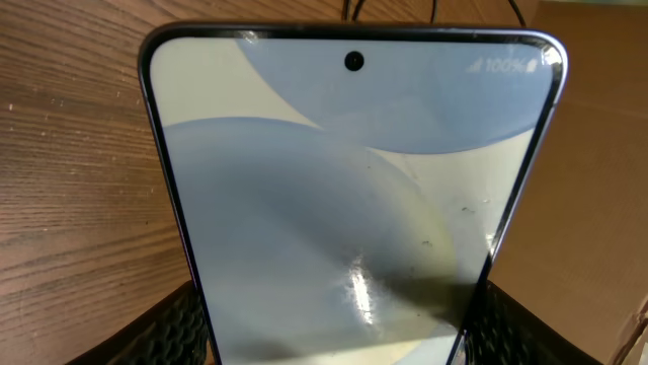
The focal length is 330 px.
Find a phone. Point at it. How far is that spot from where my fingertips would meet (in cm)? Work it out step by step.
Where the fingertips would meet: pixel (321, 299), depth: about 9.5 cm
Phone: pixel (347, 133), depth: about 6.5 cm
Ahead = object depth - fingertip depth = 6.5 - 9.5 = -3.0 cm
Right of the fingertips: about 0.5 cm
Down from the fingertips: about -4.3 cm
Distance = sqrt(ahead^2 + right^2 + down^2) = sqrt((-3.0)^2 + 0.5^2 + (-4.3)^2) = 5.3 cm
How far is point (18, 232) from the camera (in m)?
0.203
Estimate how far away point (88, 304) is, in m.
0.253
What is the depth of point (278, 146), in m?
0.066
